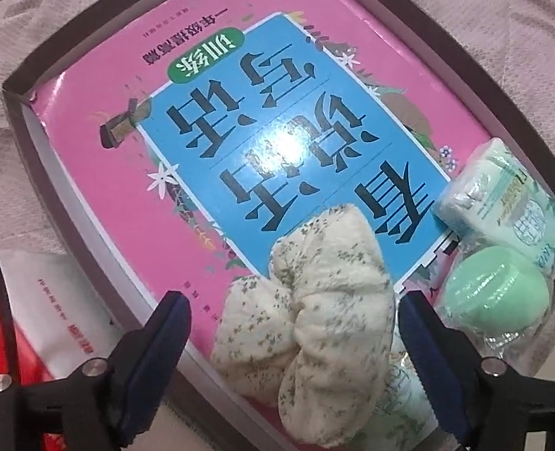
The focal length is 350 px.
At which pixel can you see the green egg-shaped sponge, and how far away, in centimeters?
(497, 287), 12.8 centimeters

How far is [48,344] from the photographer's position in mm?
100

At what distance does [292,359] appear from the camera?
0.438 ft

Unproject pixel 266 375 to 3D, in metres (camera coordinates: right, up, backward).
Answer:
(-0.005, -0.063, -0.138)

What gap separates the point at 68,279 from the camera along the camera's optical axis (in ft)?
0.464

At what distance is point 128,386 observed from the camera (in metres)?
0.073

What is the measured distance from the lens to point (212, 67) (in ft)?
0.617

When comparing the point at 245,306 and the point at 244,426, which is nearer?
the point at 245,306

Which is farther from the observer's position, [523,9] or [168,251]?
[523,9]

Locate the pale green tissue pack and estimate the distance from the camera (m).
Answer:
[503,195], 0.154 m

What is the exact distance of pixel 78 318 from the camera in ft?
0.420

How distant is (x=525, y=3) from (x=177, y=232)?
0.318 metres

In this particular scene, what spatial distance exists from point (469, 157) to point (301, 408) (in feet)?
0.503

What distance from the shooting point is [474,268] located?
0.467 ft

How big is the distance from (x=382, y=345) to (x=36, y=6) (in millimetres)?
320

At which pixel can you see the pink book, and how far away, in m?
[210, 75], 0.187 m

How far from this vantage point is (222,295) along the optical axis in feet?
0.564

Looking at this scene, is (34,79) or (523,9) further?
(523,9)

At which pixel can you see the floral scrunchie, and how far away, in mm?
(319,316), 116 mm

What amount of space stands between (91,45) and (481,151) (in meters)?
0.244

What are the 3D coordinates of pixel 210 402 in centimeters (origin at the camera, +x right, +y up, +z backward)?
(-3.4, -8.7, -15.5)
